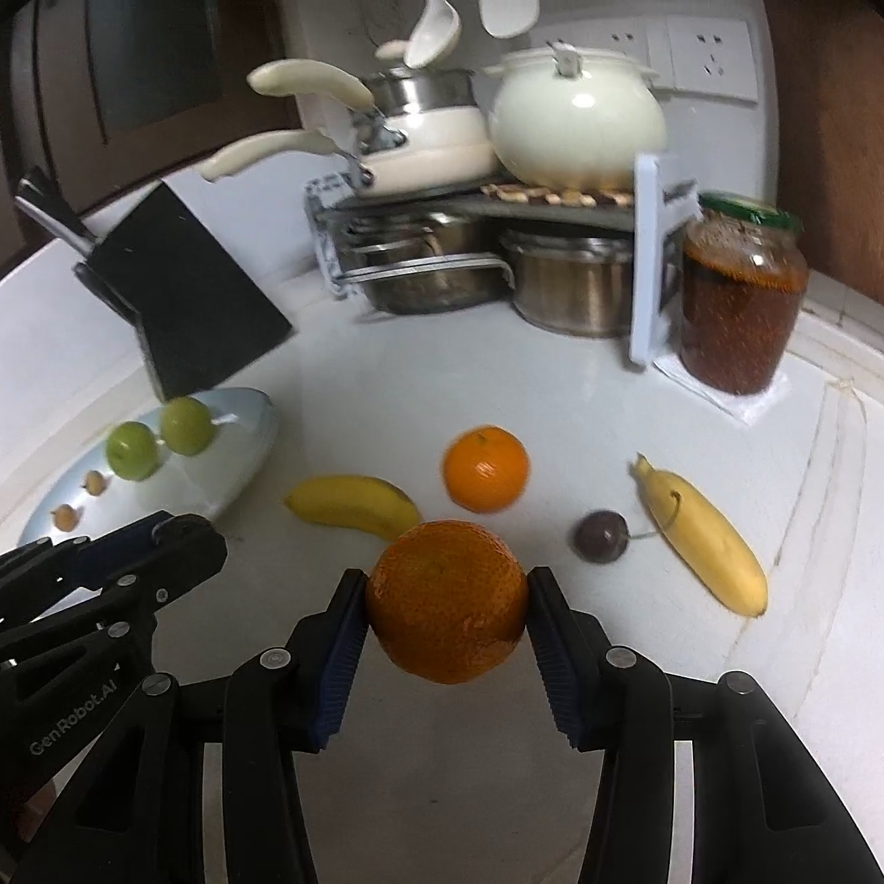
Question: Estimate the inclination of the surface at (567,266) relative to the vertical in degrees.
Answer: 12°

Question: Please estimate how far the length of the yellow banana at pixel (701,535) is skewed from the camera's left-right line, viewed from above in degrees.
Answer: 67°

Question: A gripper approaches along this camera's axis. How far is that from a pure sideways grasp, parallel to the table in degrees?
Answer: 40°

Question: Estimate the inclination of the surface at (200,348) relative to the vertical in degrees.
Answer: 2°

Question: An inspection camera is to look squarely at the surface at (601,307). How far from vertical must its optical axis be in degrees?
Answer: 88°

